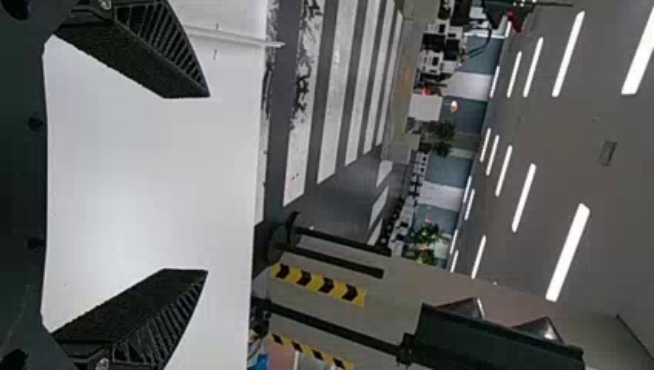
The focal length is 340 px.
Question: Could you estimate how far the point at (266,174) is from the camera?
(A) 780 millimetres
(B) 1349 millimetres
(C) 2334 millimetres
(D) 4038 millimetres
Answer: (C)

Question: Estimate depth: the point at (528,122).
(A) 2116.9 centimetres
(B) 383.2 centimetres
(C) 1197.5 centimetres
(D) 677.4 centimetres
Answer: (D)

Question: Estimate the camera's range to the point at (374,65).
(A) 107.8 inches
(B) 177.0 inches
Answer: (B)

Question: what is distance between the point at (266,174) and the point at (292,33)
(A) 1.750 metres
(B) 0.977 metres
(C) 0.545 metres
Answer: (B)

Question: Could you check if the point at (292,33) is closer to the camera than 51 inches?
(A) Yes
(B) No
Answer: (B)

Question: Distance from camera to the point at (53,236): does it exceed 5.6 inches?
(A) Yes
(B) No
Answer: (A)

